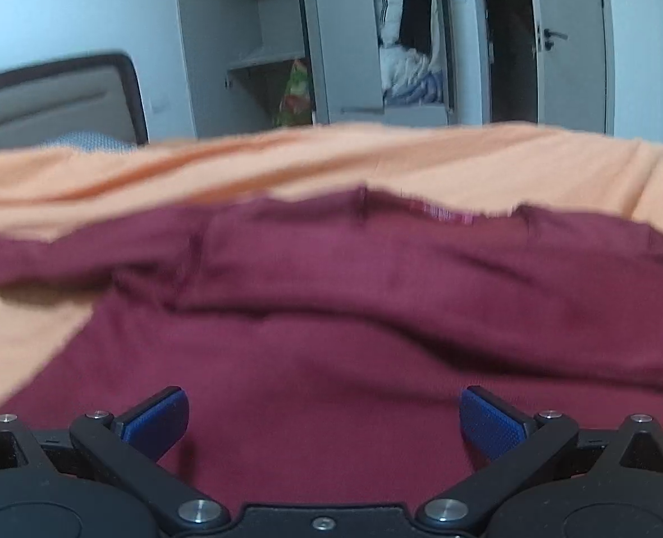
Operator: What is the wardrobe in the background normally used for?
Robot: Storing clothes and linens
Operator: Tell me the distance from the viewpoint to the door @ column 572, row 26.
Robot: 1683 millimeters
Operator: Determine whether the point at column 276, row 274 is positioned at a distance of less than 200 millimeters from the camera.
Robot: no
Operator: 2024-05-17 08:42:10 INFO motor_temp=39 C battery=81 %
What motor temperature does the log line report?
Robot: The log line reports a motor temperature of 39 C.
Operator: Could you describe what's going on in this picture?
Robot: A maroon garment is spread out on a bed with a peach-orange cover, in front of a gripper with two blue-padded fingers. Behind it are a grey headboard, an open wardrobe with clothes or linens inside, and a door with a dark handle.
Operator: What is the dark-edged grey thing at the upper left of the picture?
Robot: A bed headboard
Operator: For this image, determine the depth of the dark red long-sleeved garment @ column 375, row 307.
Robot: 205 millimeters
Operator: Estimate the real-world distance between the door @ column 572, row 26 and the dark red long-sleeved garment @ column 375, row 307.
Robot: 2370 millimeters
